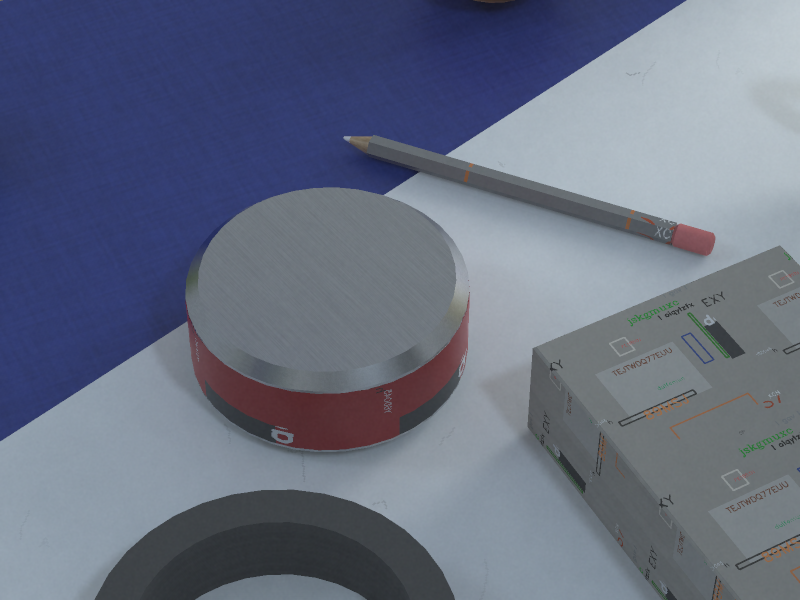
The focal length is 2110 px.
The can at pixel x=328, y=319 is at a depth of 615 mm.
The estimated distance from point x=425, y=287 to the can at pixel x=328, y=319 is 31 mm.
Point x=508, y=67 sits 749 mm from the camera.
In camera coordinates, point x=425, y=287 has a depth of 624 mm.
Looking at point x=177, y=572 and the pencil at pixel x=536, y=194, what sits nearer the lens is point x=177, y=572.
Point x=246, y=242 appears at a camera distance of 637 mm.
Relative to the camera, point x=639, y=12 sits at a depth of 771 mm.
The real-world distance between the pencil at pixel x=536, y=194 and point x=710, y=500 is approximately 160 mm.
